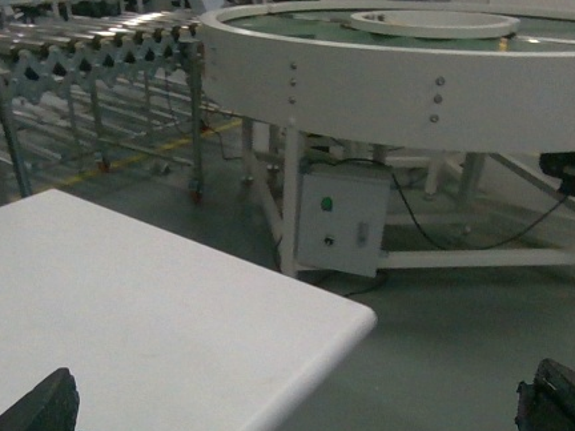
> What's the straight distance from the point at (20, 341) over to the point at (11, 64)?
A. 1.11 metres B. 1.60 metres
B.
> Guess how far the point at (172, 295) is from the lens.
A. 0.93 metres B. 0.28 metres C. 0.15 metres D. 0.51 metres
D.
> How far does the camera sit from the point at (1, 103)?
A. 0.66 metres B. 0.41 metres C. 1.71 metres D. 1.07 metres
C.
